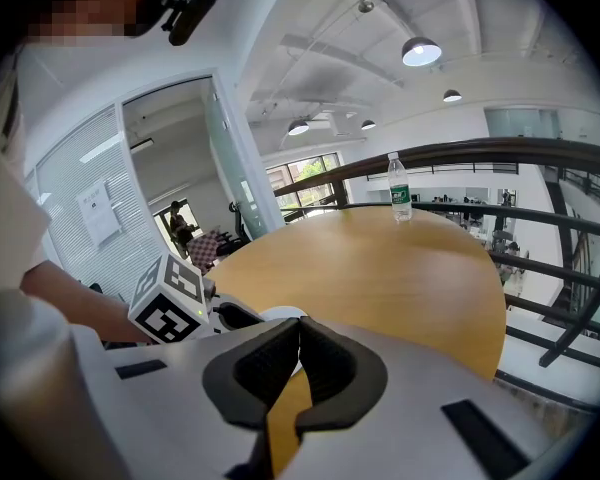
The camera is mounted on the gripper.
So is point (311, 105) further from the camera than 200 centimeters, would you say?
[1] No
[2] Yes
2
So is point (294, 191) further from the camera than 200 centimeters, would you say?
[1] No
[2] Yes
1
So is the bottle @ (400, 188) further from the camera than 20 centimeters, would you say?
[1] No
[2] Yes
2
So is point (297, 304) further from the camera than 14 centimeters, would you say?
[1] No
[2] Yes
2
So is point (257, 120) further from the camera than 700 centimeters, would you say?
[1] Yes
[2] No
2
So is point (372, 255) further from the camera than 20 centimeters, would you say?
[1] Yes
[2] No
1
